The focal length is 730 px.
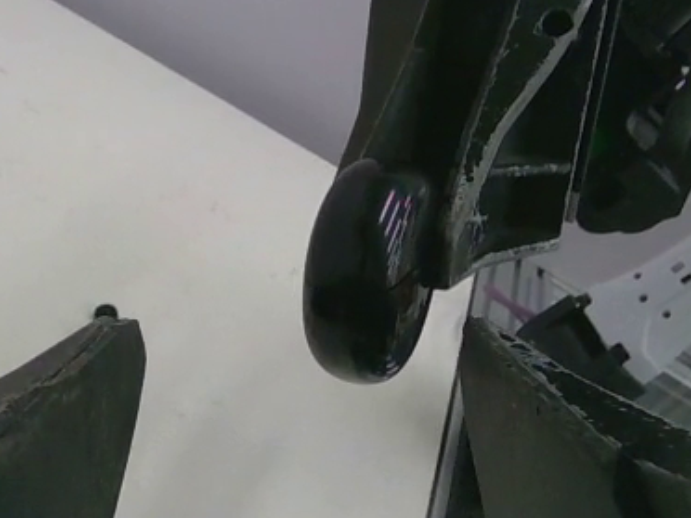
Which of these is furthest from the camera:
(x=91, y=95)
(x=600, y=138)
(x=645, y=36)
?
(x=91, y=95)

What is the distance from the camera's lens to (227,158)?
725 millimetres

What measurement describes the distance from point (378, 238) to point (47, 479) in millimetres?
73

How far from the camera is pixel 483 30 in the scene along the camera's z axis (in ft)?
0.710

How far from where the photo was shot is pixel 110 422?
12.7 centimetres

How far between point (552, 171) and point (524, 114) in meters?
0.019

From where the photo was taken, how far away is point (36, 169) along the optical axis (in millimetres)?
583

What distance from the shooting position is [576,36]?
205mm

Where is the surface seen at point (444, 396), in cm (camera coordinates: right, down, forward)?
(8.3, 11.6, 62.4)

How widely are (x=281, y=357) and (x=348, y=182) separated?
42.8 centimetres

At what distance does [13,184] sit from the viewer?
1.834 ft

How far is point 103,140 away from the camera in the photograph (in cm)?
65.1

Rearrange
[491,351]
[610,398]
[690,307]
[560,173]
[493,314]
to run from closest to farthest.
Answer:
[610,398]
[491,351]
[560,173]
[690,307]
[493,314]

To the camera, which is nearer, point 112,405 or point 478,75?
point 112,405

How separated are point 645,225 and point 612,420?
0.275 metres

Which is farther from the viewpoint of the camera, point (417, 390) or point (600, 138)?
point (417, 390)

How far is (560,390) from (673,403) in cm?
81.0

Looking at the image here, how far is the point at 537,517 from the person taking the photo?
0.100 m

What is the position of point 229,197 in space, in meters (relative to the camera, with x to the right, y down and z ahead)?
(-0.110, -0.058, 0.678)

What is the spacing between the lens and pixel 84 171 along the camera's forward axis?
609 mm

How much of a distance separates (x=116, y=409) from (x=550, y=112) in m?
0.148

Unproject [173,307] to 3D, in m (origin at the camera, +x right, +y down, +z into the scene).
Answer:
(-0.131, 0.037, 0.548)

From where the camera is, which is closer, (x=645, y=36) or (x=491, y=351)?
(x=491, y=351)
